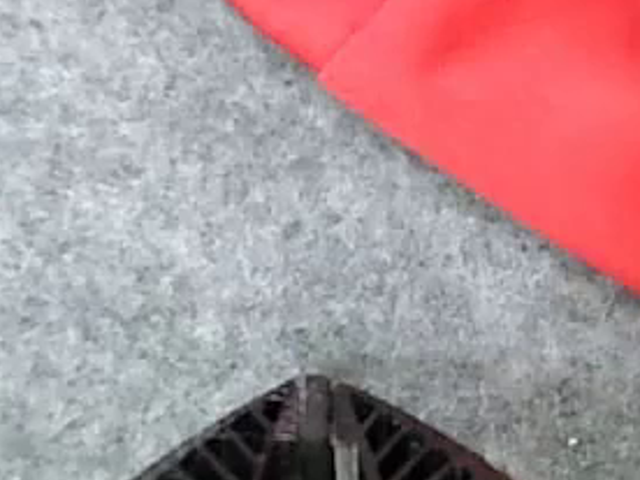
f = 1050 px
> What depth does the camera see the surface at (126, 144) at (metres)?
0.136m
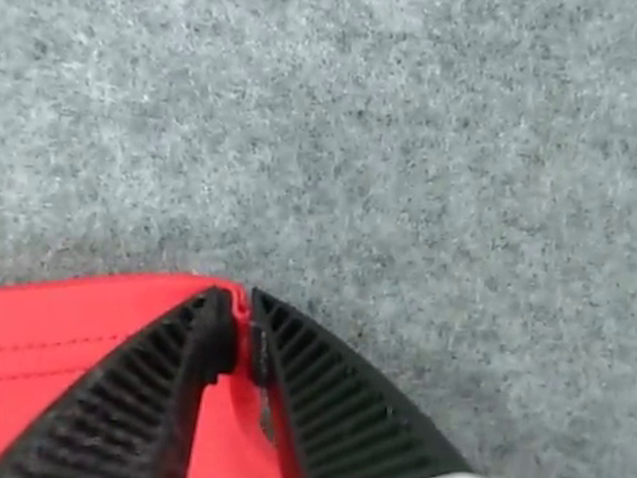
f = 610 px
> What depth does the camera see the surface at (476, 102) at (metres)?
0.151m
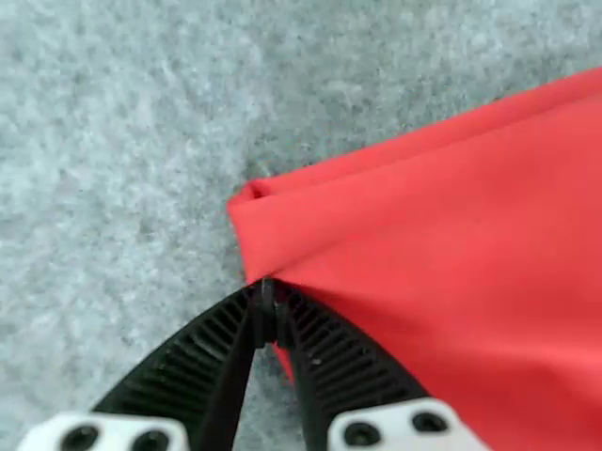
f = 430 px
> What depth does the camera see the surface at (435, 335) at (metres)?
0.135m
